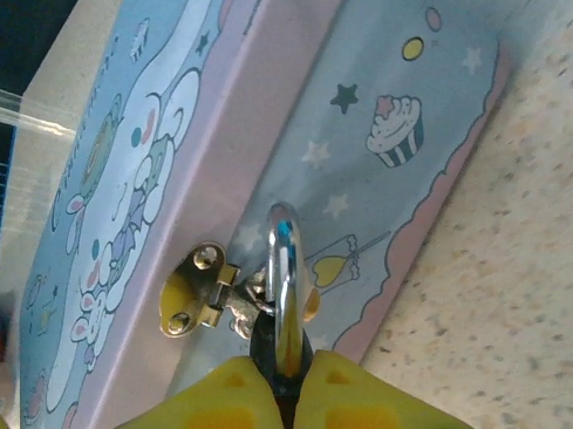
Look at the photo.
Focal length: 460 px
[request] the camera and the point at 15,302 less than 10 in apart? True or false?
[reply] False.
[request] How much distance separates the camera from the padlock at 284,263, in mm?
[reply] ~80 mm.
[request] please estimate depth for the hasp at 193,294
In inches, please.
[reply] ~3.8 in.
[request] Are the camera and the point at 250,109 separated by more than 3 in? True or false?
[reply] True.
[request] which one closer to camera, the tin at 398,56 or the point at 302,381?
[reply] The point at 302,381.
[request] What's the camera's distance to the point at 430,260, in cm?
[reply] ~14.2 cm.
